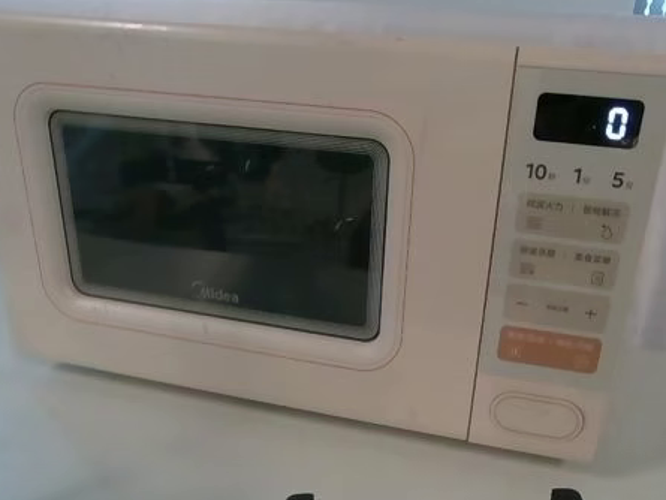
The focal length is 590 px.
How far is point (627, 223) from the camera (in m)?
0.310
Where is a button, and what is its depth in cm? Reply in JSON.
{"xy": [536, 415], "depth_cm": 36.3}
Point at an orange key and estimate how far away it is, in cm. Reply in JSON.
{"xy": [548, 351], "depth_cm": 34.6}
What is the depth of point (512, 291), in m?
0.338
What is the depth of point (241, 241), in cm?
37.1
